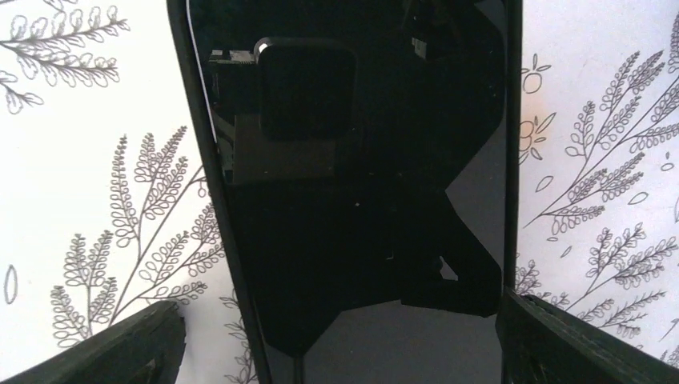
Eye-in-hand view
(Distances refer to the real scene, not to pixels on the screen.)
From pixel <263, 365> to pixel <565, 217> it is 0.106 meters.
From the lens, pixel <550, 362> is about 0.079 meters away.
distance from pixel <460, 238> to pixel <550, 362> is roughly 0.038 meters
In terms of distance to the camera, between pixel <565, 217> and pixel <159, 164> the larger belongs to pixel <565, 217>.
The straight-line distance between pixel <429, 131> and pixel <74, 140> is 0.087 meters.
